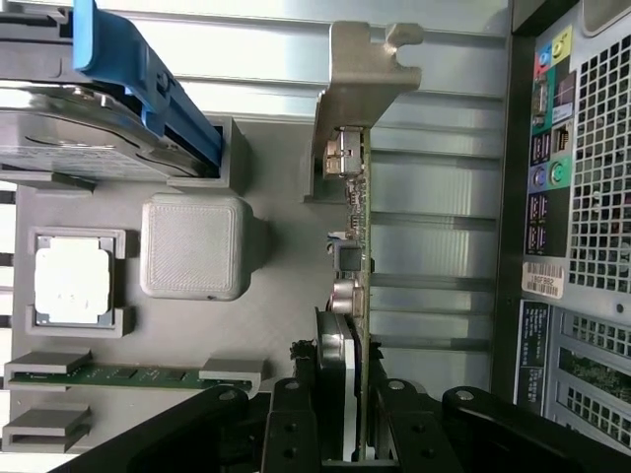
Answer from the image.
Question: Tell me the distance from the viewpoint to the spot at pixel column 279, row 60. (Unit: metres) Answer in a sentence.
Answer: The camera is separated from the spot at pixel column 279, row 60 by 0.249 metres.

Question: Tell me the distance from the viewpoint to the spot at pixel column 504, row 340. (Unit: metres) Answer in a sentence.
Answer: The camera is separated from the spot at pixel column 504, row 340 by 0.236 metres.

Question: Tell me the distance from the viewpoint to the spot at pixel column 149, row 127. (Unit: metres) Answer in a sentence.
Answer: The camera is separated from the spot at pixel column 149, row 127 by 0.117 metres.

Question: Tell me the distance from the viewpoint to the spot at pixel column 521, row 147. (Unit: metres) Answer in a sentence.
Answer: The camera is separated from the spot at pixel column 521, row 147 by 0.233 metres.

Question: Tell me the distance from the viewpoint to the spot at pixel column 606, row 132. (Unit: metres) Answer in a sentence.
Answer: The camera is separated from the spot at pixel column 606, row 132 by 0.176 metres.

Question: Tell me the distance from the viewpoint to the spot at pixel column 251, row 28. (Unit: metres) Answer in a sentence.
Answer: The camera is separated from the spot at pixel column 251, row 28 by 0.248 metres.

